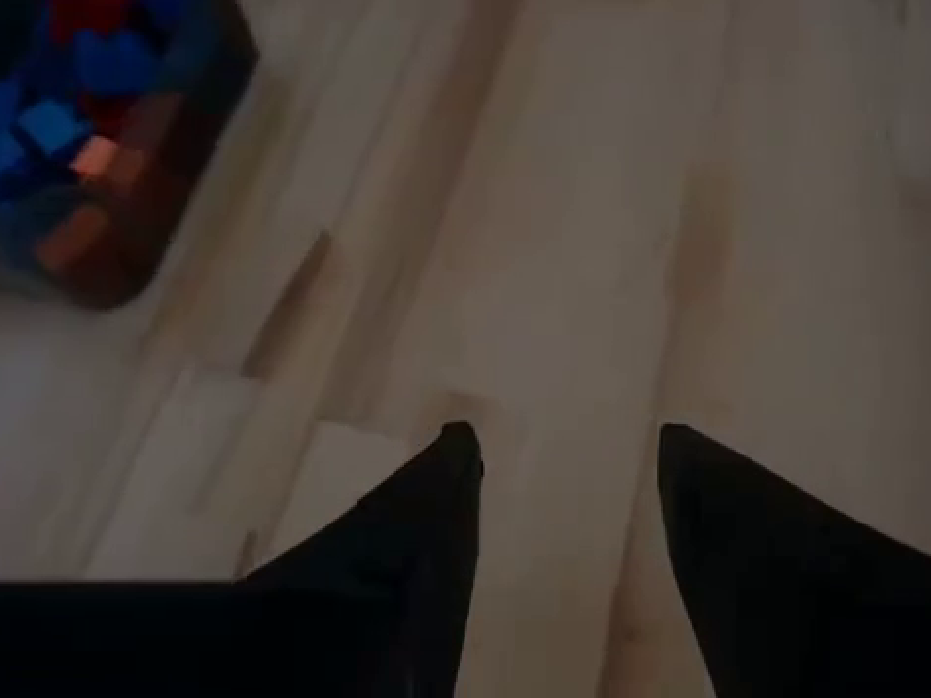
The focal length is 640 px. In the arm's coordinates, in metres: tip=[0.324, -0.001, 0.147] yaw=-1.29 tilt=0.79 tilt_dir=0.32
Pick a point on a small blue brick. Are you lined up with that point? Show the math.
Small blue brick: pixel (52, 127)
Spot straight below the gripper: (566, 566)
Gap right in the image ≈ -0.233 m
Gap up in the image ≈ 0.191 m
Image right, in the arm's axes = (cos(yaw), sin(yaw)) = (cos(-1.29), sin(-1.29)) = (0.277, -0.961)
Image up, in the arm's axes = (-sin(yaw), cos(yaw)) = (0.961, 0.277)
Move = gap right × image right + gap up × image up = -0.233 × (0.277, -0.961) + 0.191 × (0.961, 0.277) = (0.119, 0.277) m
Goal = tip + move = (0.324, -0.001) + (0.119, 0.277) = (0.443, 0.276) m
Distance to move = √(0.119² + 0.277²) = 0.301 m
Lined up (within 0.02 m)? 0.301 ≥ 0.02, so no
